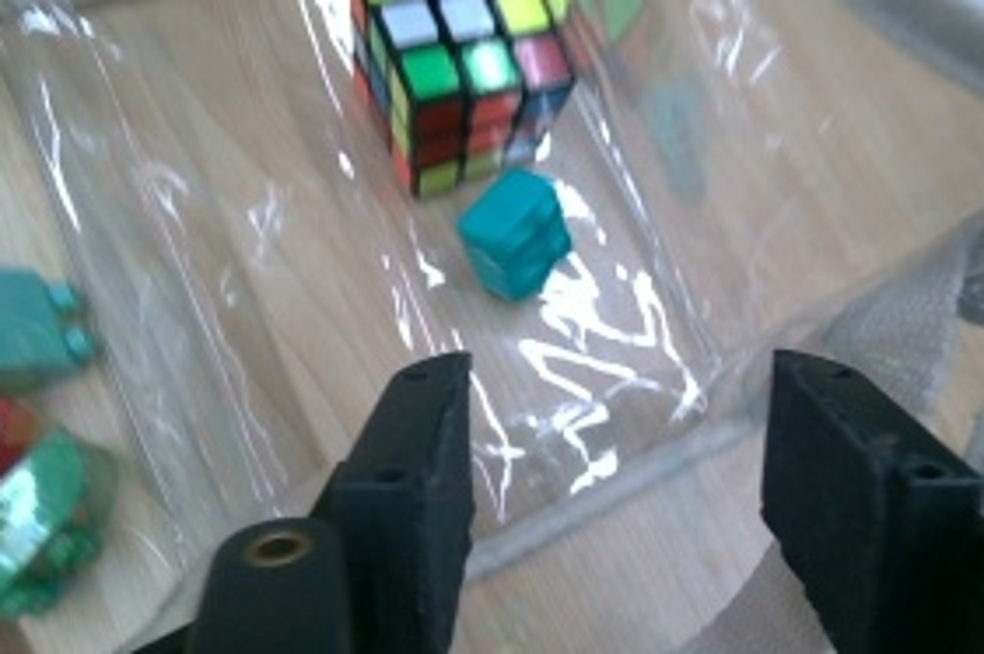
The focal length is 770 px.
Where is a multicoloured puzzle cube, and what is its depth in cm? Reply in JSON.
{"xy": [467, 78], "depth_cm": 23.1}
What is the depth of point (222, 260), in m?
0.256
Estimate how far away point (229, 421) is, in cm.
24.4
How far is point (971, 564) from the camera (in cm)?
7.1
